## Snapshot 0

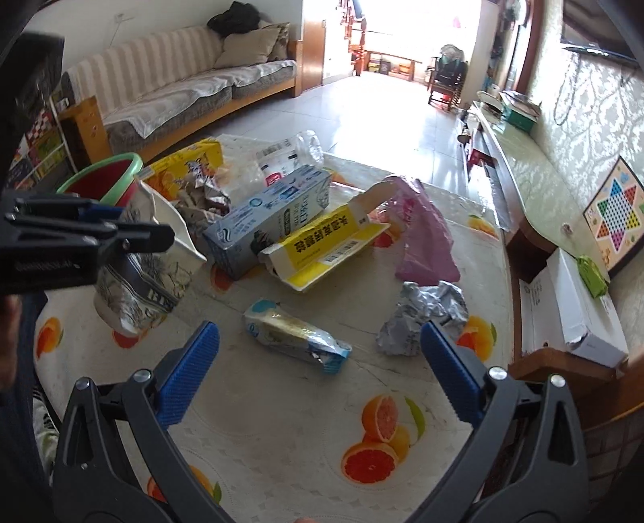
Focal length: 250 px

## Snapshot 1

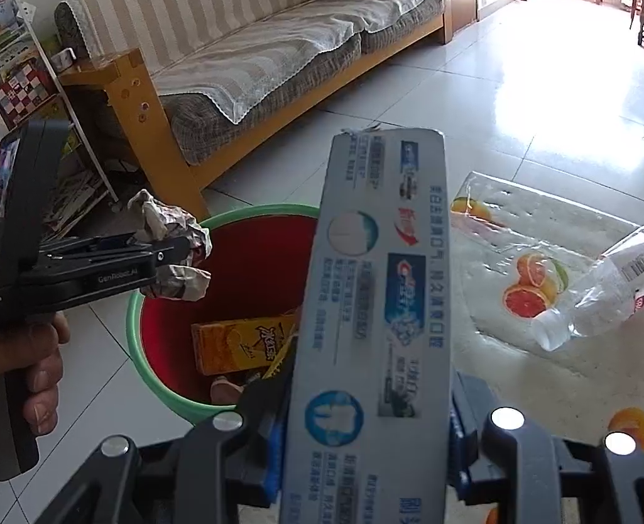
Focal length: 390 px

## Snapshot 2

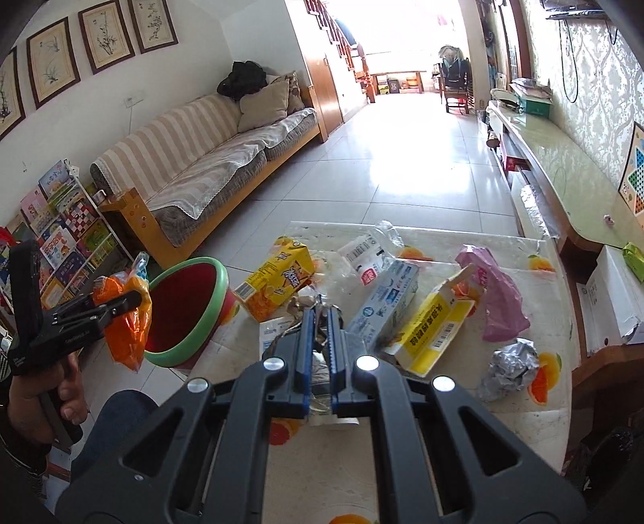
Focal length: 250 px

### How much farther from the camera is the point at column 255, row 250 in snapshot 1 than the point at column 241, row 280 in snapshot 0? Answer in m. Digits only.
0.219

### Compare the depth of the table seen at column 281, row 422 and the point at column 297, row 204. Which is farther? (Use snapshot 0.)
point at column 297, row 204

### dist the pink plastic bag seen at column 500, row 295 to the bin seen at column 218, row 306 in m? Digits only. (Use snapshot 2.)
0.404

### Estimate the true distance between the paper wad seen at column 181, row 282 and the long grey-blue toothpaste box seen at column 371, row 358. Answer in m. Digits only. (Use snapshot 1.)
0.212

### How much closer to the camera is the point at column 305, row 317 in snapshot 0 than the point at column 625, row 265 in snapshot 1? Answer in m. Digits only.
0.034

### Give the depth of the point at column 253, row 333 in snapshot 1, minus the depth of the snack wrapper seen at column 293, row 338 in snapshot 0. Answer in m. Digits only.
0.271

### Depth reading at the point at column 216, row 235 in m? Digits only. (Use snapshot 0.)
0.202

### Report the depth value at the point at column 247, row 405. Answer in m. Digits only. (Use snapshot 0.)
0.157

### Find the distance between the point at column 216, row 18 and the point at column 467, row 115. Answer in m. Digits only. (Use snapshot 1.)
1.130

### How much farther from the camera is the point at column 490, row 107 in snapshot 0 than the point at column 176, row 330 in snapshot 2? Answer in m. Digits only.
0.640

